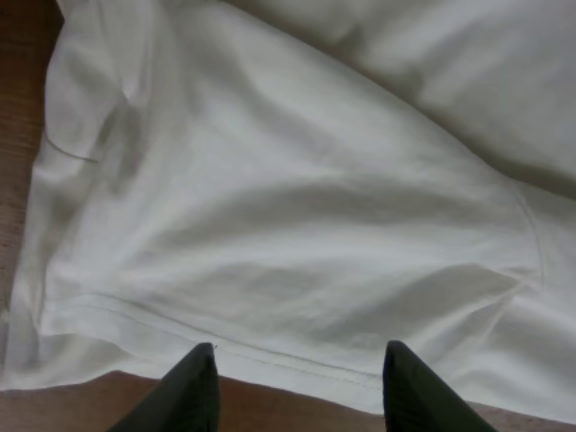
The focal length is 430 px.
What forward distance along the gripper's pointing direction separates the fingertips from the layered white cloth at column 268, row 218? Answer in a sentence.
Counting only the direction the gripper points, the layered white cloth at column 268, row 218 is ahead of the jaw tips by 8.6 cm.

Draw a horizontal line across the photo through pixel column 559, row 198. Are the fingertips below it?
Yes.

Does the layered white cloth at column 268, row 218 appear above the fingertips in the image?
Yes.

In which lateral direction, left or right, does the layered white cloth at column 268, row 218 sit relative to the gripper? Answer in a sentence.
From the hand's current position, the layered white cloth at column 268, row 218 is to the left.

